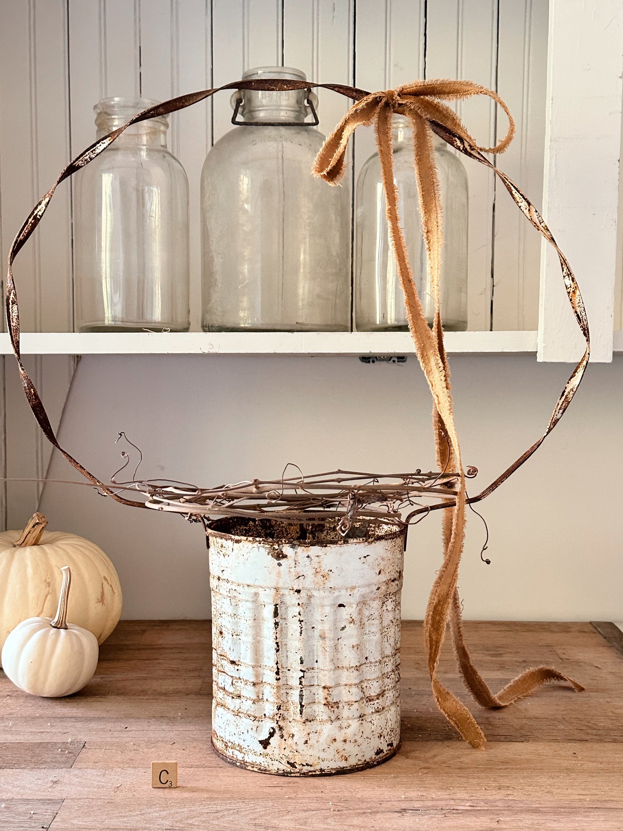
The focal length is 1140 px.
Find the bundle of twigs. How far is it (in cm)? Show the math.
Pixel: (310, 498)
Endpoints: (118, 483), (474, 473)
Size in pixels = sqrt((474 - 118)^2 + (483 - 473)^2) = 356 px
True size: about 26.0 cm
Distance = focal length * true size / size in pixels = 1140 * 26.0 / 356 = 83.3 cm
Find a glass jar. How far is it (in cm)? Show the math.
Pixel: (273, 221)
Endpoints: (263, 69), (278, 328)
Size in pixels = sqrt((278 - 263)^2 + (328 - 69)^2) = 259 px
True size: about 23.5 cm
Distance = focal length * true size / size in pixels = 1140 * 23.5 / 259 = 103.4 cm
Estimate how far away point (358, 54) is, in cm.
115.0
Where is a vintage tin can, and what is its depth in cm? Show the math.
Pixel: (305, 645)
Endpoints: (302, 525), (310, 774)
Size in pixels = sqrt((310 - 302)^2 + (774 - 525)^2) = 249 px
True size: about 18.4 cm
Distance = focal length * true size / size in pixels = 1140 * 18.4 / 249 = 84.2 cm
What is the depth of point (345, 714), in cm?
84.4
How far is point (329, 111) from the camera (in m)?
1.149
